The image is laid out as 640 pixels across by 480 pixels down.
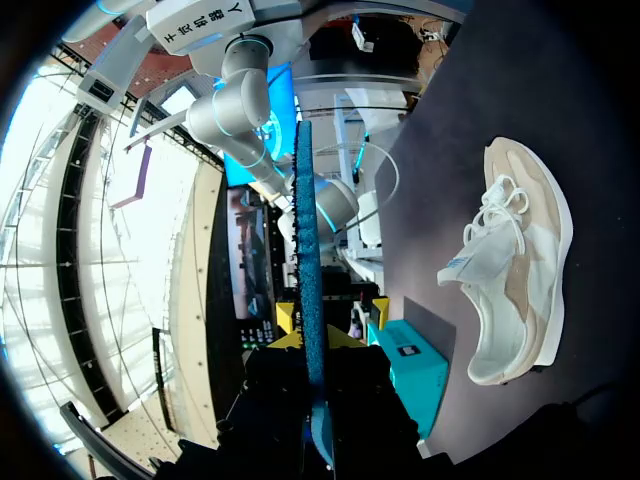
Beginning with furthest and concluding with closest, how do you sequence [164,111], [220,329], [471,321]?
[220,329]
[164,111]
[471,321]

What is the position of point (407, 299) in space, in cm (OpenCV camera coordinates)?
(31.8, 19.3, 68.6)

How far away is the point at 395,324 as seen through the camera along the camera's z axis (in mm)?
685

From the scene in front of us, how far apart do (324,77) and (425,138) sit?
4.760 feet

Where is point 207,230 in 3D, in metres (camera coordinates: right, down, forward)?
(-3.373, -0.442, 5.845)

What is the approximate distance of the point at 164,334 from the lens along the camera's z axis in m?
4.329

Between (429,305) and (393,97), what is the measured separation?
189.0 centimetres

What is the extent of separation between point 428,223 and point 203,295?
20.931ft

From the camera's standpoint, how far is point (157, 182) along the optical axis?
3.925 m

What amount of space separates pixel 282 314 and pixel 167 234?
601.5 centimetres

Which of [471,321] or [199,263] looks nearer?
[471,321]

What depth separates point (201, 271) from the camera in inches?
219.66

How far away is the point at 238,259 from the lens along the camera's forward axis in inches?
263.97

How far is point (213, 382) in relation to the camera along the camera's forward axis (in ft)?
16.889

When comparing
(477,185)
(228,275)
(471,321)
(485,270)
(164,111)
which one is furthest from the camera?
(228,275)

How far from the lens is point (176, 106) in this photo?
6.687 ft

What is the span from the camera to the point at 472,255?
5.57 inches

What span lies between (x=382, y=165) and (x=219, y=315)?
6803 mm

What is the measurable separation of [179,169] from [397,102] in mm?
5414

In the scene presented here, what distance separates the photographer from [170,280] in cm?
479.7

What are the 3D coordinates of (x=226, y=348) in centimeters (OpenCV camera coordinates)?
(-309.0, 350.2, 607.1)

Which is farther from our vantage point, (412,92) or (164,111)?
(164,111)
